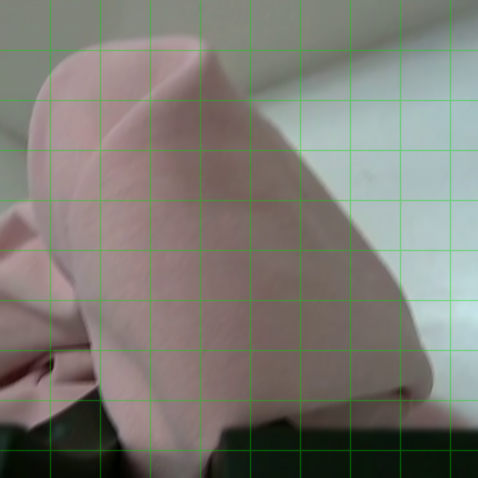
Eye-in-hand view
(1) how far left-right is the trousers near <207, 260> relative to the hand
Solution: 7mm to the right.
